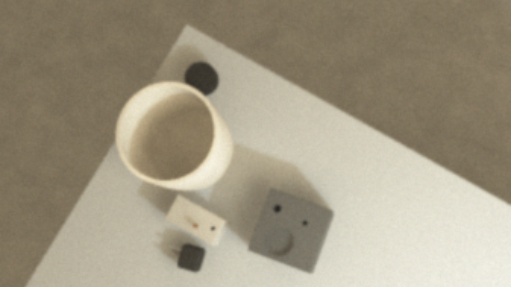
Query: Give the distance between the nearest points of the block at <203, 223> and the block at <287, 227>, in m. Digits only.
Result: 0.042
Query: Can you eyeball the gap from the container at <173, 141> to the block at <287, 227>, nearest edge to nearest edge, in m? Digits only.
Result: 0.067
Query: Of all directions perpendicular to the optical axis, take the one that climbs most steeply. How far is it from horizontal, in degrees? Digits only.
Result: 12
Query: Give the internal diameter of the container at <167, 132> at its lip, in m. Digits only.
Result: 0.109
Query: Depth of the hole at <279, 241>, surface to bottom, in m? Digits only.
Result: 0.006
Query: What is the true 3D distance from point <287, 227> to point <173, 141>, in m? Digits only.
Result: 0.198
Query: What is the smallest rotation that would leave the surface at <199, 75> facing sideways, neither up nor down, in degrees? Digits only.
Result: 90
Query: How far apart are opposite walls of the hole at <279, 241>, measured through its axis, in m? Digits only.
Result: 0.034
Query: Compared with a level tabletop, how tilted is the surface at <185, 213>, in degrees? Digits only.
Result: 0
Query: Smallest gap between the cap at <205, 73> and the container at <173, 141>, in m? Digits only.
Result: 0.014
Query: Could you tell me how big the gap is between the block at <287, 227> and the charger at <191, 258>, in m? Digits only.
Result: 0.061
